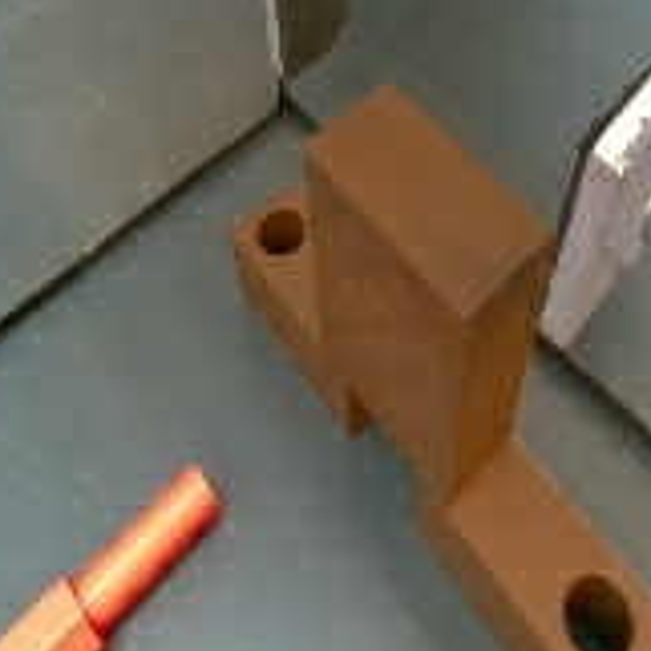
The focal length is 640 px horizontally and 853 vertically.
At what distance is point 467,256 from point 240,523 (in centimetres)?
12.2

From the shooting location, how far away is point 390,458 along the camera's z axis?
0.768 ft

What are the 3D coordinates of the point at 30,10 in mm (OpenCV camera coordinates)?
(-123, -99, 270)

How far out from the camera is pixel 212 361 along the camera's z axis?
26.1cm

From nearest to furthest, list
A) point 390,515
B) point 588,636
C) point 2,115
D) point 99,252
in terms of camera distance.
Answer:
1. point 588,636
2. point 390,515
3. point 2,115
4. point 99,252

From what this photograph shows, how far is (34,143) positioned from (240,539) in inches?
6.04

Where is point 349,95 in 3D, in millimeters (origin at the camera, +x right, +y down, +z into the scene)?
(12, -85, 306)

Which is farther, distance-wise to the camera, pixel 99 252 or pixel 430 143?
pixel 99 252

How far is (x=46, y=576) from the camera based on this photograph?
0.224 m

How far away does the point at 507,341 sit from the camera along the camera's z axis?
15.7cm

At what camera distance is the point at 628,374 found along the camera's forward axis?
0.225 meters

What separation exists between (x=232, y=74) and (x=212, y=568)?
178 millimetres

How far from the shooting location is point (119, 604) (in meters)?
0.205

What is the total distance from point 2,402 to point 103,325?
0.043m

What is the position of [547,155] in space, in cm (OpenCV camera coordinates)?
(8.9, -5.1, 24.3)

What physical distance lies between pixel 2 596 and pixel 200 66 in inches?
7.29

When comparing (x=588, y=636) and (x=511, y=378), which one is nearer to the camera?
(x=511, y=378)

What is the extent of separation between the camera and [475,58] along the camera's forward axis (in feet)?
0.865

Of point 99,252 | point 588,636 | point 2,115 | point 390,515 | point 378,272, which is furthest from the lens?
point 99,252

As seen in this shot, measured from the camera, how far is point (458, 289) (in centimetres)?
13.9

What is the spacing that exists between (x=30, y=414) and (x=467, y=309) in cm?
18.8

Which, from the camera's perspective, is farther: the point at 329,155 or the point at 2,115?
the point at 2,115

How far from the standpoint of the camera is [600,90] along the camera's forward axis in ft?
0.751
